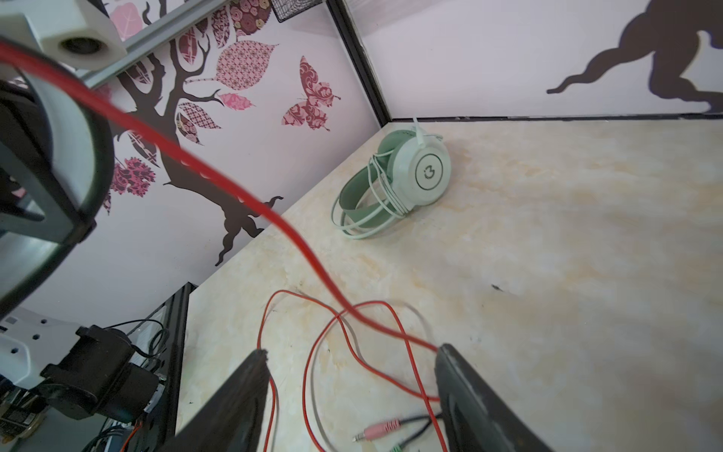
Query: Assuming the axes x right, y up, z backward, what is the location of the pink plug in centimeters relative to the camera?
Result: (2.7, -18.3, -23.0)
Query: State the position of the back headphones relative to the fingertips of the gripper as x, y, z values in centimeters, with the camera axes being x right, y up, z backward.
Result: (8.7, 11.6, -27.0)
